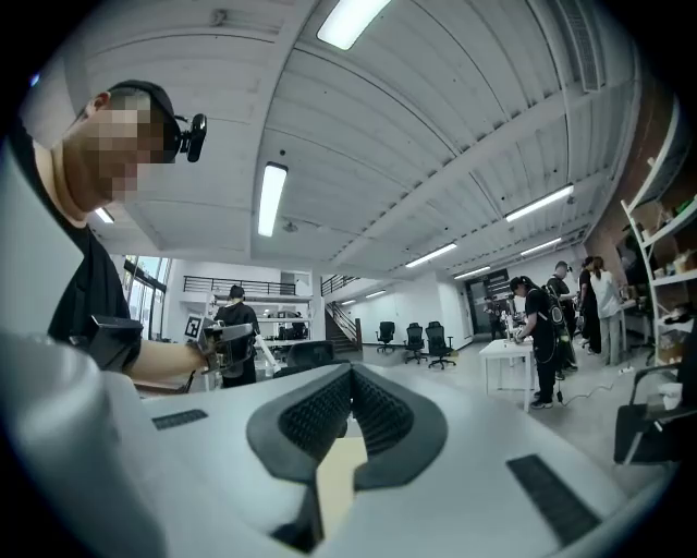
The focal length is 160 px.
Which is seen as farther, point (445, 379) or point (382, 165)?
point (445, 379)

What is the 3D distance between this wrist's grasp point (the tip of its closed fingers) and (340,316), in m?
6.046

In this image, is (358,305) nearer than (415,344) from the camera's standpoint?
No

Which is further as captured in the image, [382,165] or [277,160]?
[382,165]

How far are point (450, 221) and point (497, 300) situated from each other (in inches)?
162.11

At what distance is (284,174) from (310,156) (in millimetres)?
446

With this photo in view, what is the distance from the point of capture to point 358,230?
9.357 feet

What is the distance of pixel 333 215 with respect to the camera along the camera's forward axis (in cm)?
239.7

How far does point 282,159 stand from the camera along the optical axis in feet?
4.557

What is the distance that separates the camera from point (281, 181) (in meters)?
1.273

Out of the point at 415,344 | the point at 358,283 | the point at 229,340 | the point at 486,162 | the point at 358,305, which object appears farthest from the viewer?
the point at 358,305

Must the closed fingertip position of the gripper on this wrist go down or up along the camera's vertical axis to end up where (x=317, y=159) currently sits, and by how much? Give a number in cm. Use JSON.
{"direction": "up", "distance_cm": 136.4}

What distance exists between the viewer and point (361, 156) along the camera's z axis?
1464mm

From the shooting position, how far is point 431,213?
2.428 meters

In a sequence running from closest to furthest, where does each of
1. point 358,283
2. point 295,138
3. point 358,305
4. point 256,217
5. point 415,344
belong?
point 295,138 → point 256,217 → point 415,344 → point 358,283 → point 358,305

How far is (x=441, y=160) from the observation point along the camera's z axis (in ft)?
4.855

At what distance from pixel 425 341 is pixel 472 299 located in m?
2.501

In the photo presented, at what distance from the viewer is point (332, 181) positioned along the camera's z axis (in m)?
1.768

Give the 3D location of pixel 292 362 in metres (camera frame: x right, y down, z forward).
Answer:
(-0.369, 0.483, 0.935)

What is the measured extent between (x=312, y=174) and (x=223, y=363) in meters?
1.965

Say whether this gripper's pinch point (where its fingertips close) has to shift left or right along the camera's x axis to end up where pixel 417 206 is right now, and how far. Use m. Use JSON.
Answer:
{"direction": "right", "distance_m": 0.905}

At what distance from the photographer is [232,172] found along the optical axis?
4.522 ft

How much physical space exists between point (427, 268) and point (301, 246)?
12.525 ft

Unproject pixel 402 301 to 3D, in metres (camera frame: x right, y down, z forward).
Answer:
(1.729, 0.568, 5.447)

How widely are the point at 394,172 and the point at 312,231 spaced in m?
1.660

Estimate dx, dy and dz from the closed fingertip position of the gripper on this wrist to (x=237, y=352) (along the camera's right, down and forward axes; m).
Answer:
(-0.288, 0.123, 0.252)

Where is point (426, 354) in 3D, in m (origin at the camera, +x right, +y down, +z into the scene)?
(2.372, 2.226, 4.734)
